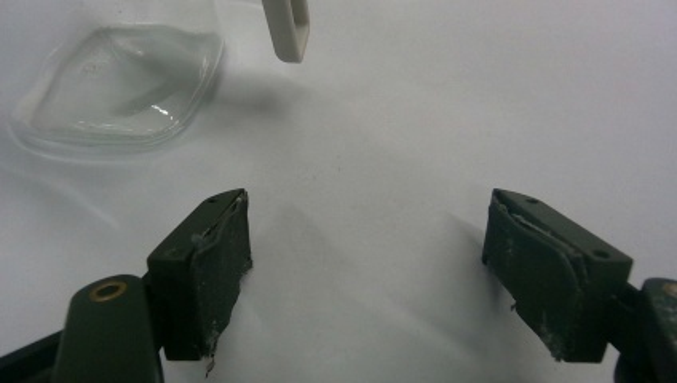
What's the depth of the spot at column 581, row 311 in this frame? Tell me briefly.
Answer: The distance between the lens and the spot at column 581, row 311 is 6.2 centimeters.
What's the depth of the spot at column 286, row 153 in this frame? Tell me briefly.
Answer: The distance between the lens and the spot at column 286, row 153 is 12.6 centimeters.
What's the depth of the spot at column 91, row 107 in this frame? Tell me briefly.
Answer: The distance between the lens and the spot at column 91, row 107 is 13.6 centimeters.
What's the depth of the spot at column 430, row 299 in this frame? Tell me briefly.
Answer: The distance between the lens and the spot at column 430, row 299 is 10.2 centimeters.
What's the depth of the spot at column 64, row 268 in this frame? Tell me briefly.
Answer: The distance between the lens and the spot at column 64, row 268 is 10.5 centimeters.
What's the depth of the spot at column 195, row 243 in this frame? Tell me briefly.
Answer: The distance between the lens and the spot at column 195, row 243 is 6.6 centimeters.
